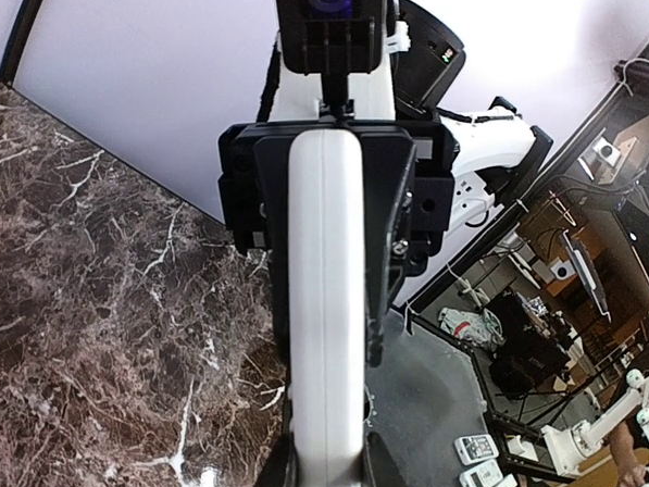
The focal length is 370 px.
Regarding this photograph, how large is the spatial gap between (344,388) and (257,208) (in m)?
0.106

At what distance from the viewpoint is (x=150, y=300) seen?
0.413m

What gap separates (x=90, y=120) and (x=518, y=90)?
0.797 m

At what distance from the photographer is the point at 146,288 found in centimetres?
42.1

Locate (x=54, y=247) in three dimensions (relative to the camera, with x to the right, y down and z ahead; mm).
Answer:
(-318, 3, 362)

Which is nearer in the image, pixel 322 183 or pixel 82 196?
pixel 322 183

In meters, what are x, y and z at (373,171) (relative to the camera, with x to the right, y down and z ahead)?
(0.016, -0.023, 0.116)

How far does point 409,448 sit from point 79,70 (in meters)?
0.871

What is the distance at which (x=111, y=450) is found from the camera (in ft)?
0.841

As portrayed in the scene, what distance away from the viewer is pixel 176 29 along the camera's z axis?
527 millimetres

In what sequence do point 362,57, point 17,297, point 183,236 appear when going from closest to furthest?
1. point 362,57
2. point 17,297
3. point 183,236

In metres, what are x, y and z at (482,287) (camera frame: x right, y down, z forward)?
(1.789, 0.494, 3.963)

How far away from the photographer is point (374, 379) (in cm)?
58.0

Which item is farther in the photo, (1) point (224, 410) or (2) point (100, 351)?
(1) point (224, 410)

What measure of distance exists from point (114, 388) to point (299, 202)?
334 mm

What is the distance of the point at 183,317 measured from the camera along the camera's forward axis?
42.9 cm

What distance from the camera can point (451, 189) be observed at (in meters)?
0.154

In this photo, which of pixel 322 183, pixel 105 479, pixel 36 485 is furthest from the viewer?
pixel 105 479

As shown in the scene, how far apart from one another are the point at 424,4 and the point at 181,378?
64.1cm

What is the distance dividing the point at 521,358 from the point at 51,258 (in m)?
3.666

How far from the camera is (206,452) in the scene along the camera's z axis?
1.044ft

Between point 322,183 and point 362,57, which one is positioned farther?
point 362,57

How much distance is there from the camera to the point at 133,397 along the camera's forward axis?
1.020ft
